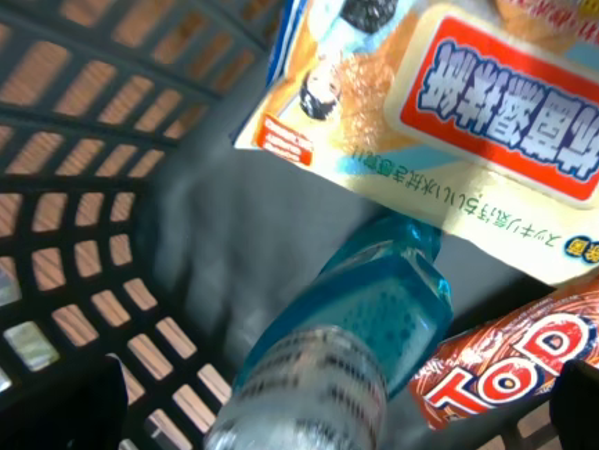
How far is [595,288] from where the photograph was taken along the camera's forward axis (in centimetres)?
18.0

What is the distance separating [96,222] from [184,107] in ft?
0.254

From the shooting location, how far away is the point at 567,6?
160 millimetres

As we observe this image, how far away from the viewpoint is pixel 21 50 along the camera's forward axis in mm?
145

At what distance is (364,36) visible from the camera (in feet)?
0.572

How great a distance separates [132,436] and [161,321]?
6.9 centimetres

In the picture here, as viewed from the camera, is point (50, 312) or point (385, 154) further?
point (50, 312)

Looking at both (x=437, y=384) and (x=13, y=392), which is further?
(x=437, y=384)

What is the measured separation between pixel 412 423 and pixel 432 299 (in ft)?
0.523

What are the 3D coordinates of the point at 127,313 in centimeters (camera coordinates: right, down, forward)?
(-9.1, 4.7, 24.8)

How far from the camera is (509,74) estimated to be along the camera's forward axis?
16.7 cm

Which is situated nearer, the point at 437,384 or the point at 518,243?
the point at 518,243

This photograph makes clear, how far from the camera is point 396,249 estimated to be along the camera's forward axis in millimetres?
136

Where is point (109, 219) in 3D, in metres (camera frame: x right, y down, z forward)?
(-0.103, -0.003, 0.254)

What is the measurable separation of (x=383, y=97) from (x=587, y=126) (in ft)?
0.263

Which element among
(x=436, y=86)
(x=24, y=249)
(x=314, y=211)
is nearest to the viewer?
(x=436, y=86)

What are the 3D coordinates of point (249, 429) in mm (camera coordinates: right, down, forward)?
(-9, 37, 83)

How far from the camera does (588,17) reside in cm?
15.9

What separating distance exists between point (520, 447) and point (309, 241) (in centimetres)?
14.9

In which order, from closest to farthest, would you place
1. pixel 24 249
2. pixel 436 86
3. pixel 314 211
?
pixel 436 86, pixel 24 249, pixel 314 211

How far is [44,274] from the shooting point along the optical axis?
0.217 metres

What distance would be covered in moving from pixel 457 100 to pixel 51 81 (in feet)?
0.490

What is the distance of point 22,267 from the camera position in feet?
0.683
